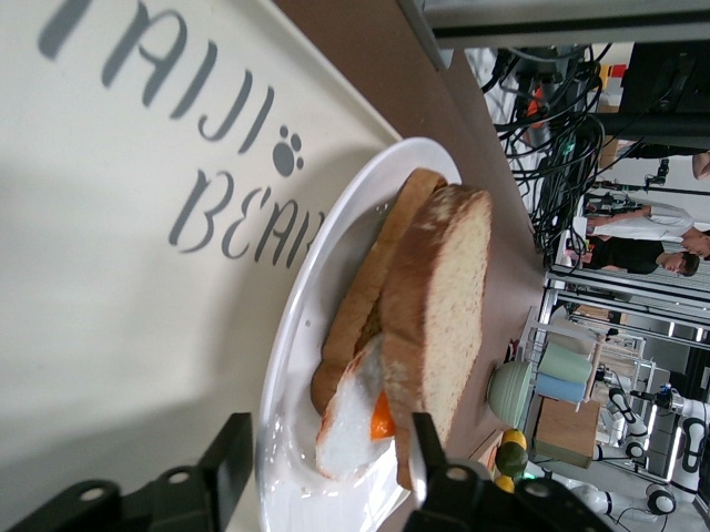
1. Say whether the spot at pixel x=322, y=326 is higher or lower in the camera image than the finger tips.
higher
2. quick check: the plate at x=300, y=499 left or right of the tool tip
left
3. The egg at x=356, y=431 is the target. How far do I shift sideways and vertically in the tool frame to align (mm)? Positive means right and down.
9, 25
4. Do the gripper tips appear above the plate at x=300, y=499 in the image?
yes
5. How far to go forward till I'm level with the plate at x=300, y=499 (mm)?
46
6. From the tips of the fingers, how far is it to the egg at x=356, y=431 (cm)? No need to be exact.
6
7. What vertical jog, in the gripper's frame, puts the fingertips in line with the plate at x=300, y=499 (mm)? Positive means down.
57
